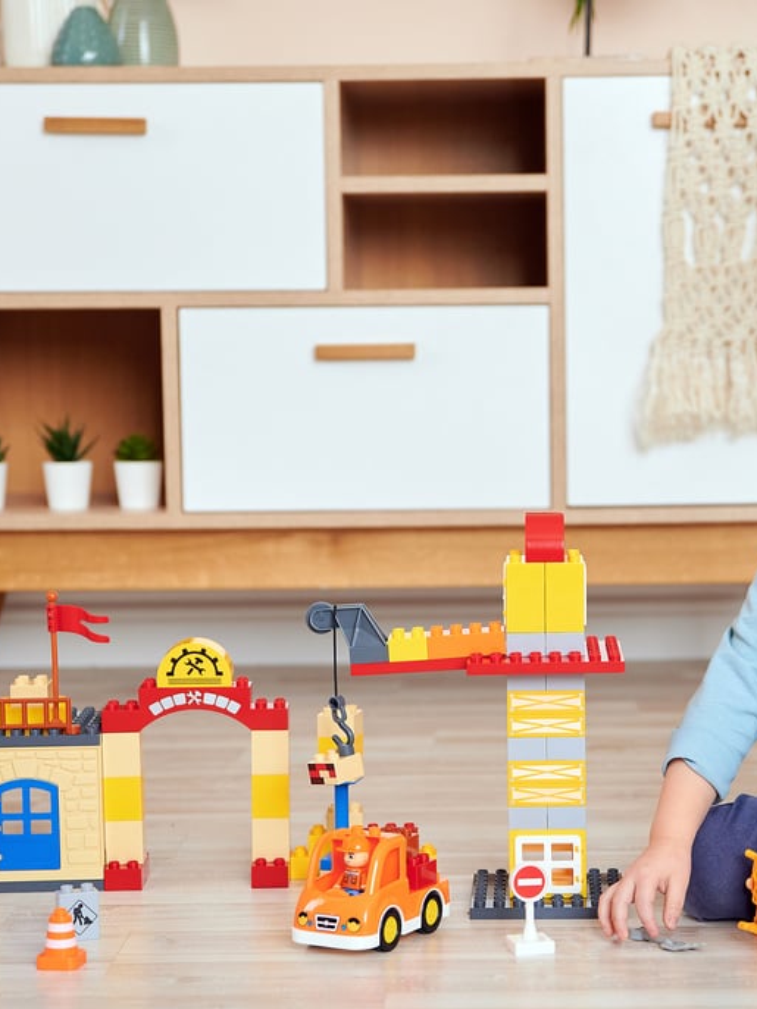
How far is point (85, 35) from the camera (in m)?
2.014
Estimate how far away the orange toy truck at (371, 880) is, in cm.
117.2
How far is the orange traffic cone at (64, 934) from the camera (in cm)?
114.0
